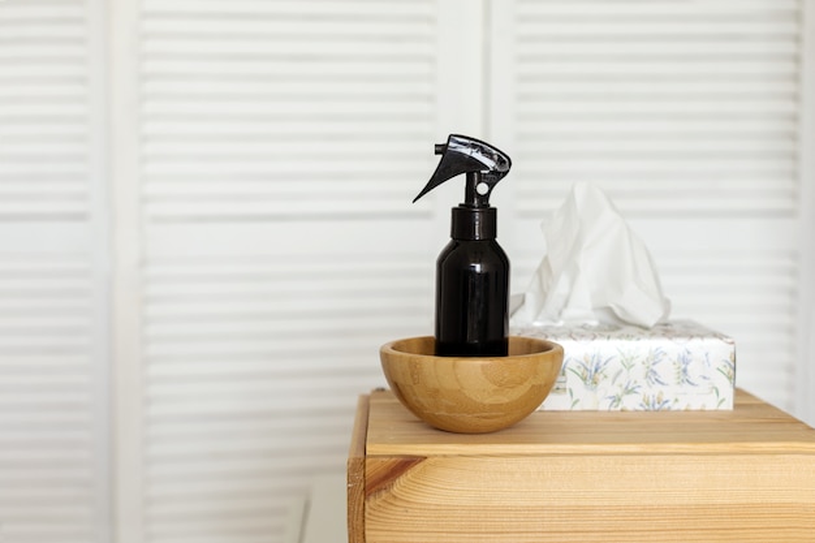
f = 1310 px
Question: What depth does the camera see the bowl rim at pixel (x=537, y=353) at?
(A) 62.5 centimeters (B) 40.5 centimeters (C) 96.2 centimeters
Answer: (C) 96.2 centimeters

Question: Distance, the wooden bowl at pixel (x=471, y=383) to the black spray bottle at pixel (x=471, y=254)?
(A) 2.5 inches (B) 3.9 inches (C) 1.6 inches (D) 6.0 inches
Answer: (B) 3.9 inches

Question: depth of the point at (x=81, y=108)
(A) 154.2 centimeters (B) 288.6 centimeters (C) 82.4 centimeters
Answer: (A) 154.2 centimeters

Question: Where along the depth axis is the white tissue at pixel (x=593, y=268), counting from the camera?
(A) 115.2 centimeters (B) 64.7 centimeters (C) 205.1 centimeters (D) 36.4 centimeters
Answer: (A) 115.2 centimeters

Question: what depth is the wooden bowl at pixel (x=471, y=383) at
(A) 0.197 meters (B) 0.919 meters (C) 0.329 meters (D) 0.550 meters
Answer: (B) 0.919 meters

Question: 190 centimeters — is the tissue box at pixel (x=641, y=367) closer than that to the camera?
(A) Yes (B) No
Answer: (A) Yes

